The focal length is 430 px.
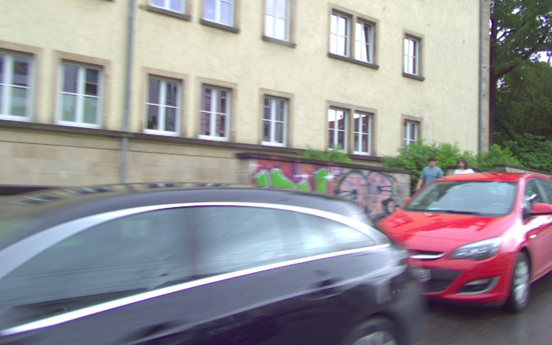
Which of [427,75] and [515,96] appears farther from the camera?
[515,96]

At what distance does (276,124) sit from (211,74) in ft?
13.6

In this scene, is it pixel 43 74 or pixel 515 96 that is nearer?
pixel 43 74

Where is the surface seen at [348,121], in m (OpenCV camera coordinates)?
(3.00, -2.04, 17.91)

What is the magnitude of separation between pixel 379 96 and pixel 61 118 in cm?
1259

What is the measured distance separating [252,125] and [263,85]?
1.48 metres

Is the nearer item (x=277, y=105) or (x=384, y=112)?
(x=277, y=105)

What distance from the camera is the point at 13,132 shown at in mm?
10963

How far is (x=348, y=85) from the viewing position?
17650mm

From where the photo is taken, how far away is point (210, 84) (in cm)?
1443

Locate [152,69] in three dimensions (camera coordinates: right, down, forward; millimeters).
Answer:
(-3828, -3057, 13085)

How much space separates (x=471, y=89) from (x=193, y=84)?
15.4 meters

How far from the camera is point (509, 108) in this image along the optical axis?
3305cm

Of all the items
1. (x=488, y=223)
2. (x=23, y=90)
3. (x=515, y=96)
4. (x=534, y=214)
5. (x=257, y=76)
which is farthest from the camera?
(x=515, y=96)

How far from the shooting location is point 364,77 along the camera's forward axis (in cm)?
1813

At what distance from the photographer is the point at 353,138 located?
17.7 metres

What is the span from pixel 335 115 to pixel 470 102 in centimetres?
903

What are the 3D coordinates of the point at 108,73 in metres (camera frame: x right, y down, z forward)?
(-4.91, -2.78, 12.35)

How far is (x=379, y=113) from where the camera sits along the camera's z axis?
60.8 ft

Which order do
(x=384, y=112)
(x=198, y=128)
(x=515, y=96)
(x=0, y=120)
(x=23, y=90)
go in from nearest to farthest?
(x=0, y=120), (x=23, y=90), (x=198, y=128), (x=384, y=112), (x=515, y=96)

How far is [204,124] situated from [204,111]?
46 cm

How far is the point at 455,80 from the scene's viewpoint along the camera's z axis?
71.2 feet

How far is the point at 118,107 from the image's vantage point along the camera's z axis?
12549 mm
